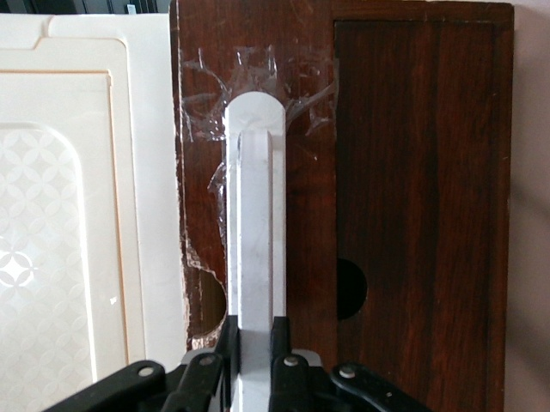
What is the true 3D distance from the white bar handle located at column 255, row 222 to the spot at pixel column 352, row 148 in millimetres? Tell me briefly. It comes to 91 millimeters.
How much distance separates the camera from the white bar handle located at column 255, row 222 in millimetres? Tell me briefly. I'd say 143 millimeters.
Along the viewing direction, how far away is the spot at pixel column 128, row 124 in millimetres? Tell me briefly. Estimated at 203 millimeters.
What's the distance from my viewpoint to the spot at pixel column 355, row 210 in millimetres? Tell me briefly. I'd estimate 206 millimeters.
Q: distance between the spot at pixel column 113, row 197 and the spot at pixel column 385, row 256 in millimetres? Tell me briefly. About 175 millimeters, straight-line.
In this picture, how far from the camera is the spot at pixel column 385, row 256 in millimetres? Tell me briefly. It's roughly 210 millimeters from the lens.
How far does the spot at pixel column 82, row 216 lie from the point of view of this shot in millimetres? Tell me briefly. Depth: 209 millimeters.
